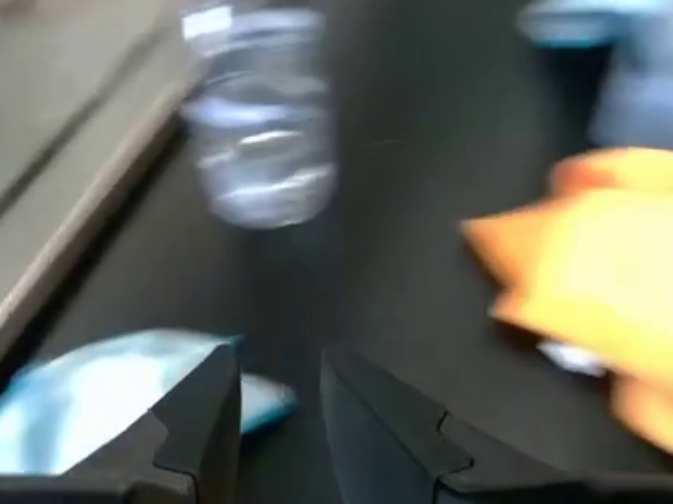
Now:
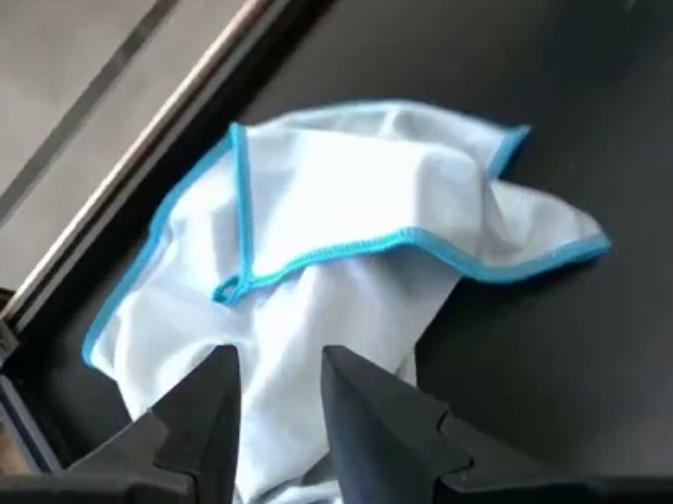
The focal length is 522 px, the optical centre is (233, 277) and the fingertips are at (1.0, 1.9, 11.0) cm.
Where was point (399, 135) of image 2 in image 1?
[157, 352]
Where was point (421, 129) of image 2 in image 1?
[167, 347]
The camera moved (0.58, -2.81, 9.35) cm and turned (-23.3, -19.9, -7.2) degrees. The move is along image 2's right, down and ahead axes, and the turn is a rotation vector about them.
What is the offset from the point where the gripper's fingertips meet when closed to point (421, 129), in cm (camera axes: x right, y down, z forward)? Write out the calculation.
Match in image 1: (167, 347)
Lens distortion: too large to triangulate
Depth by eye: about 24.9 cm
Right of the camera = (x - centre x) * depth / focal length = (421 - 233) * 24.9 / 522 = 9.0 cm
Down from the camera = (y - centre y) * depth / focal length = (129 - 277) * 24.9 / 522 = -7.1 cm
Offset = (right, down, depth) - fingertips = (9.0, -7.1, 24.9) - (1.0, 1.9, 11.0) = (8.0, -9.0, 13.9) cm
Would closing now pinch that exact spot? no
